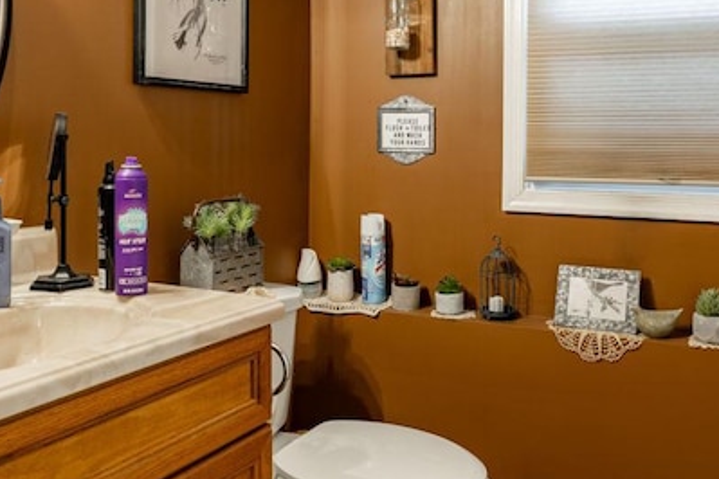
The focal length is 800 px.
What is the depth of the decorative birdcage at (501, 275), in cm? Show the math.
Edge pixels: (498, 238), (497, 321)
True span ≈ 25.1 cm
Apparent span = √((498 − 497)² + (321 − 238)²) = 83 px
Distance from the camera = focal length × true span ÷ apparent span = 800 × 25.1 ÷ 83 = 241.9 cm
